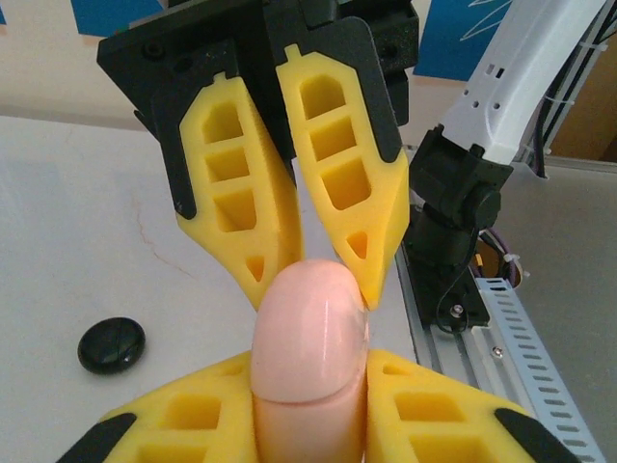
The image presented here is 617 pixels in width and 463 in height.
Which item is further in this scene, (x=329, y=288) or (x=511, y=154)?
(x=511, y=154)

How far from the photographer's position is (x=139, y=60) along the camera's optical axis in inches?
4.29

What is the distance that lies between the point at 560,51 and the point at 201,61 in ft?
1.054

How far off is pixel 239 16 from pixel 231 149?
3.9cm

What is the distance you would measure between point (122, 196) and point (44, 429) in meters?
0.293

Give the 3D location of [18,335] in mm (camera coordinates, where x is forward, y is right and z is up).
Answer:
(317, -245, -88)

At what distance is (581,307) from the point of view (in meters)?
0.414

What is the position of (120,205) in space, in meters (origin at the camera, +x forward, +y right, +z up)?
(0.468, -0.235, 0.031)

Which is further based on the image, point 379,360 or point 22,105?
point 22,105

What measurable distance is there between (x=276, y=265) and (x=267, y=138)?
0.038 meters

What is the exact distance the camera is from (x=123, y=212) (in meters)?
0.459

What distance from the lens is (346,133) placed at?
0.316 feet

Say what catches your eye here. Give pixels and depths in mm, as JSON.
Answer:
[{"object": "white worktop", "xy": [78, 212], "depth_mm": 450}, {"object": "small glossy black round disc", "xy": [110, 344], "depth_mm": 298}]

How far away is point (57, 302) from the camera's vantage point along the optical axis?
0.347 metres

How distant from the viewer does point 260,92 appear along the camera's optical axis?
0.124m

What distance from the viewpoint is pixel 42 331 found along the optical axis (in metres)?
0.322

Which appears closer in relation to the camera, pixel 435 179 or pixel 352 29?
pixel 352 29

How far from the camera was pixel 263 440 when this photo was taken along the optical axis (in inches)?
2.66
